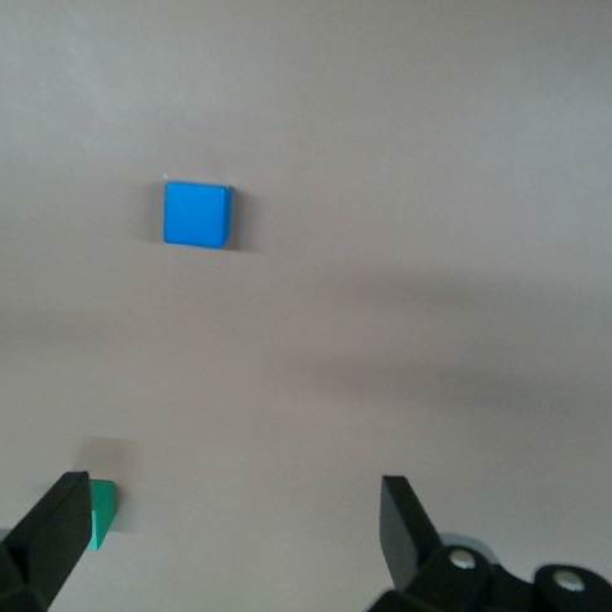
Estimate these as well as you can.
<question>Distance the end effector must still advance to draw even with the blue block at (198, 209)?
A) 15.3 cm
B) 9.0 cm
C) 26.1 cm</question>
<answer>C</answer>
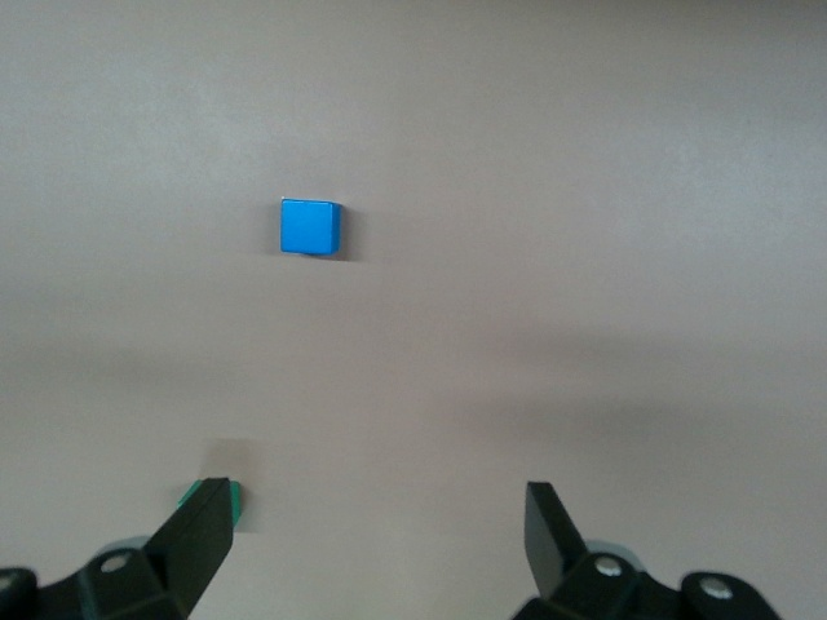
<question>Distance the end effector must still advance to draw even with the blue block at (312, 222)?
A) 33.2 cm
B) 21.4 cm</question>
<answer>A</answer>
